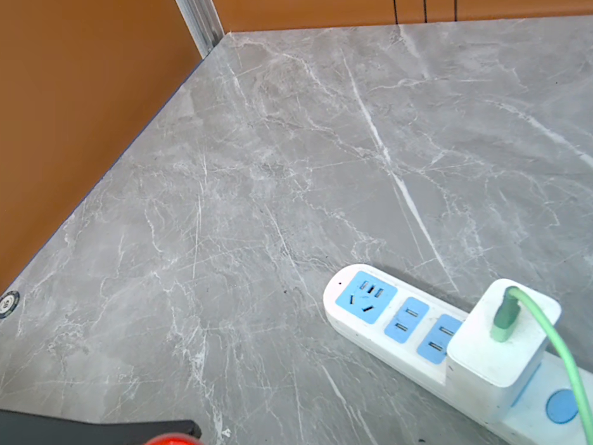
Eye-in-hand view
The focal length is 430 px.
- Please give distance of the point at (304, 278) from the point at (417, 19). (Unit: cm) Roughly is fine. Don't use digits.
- thirty-nine centimetres
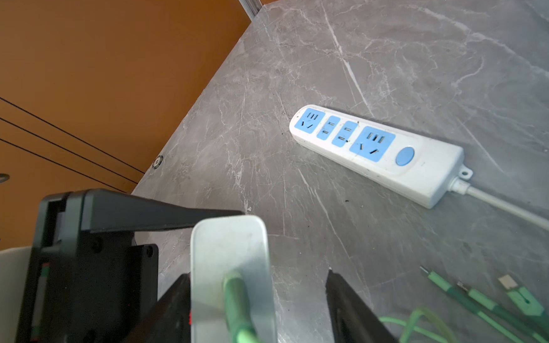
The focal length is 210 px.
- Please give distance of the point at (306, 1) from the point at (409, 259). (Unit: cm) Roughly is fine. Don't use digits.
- fifty-six centimetres
